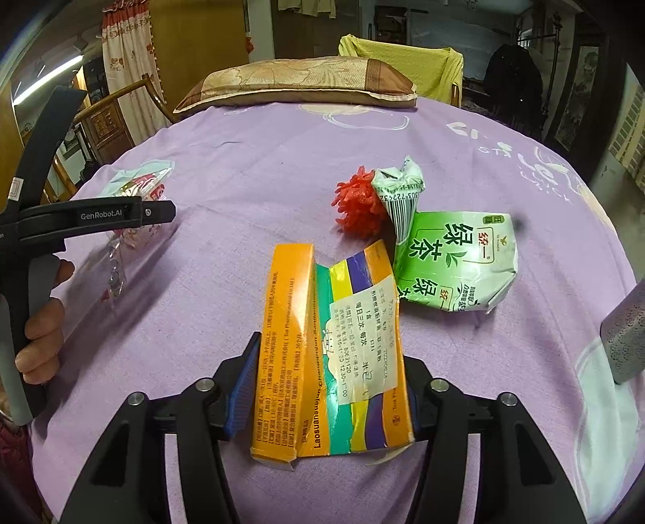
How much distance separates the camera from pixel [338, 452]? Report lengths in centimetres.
8 centimetres
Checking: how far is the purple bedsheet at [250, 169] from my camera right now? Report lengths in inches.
9 inches
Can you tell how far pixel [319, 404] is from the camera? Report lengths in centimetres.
9 centimetres
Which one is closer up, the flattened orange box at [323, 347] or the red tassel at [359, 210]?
the flattened orange box
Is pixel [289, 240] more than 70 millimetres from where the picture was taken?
yes
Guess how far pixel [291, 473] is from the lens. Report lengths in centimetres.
8 centimetres
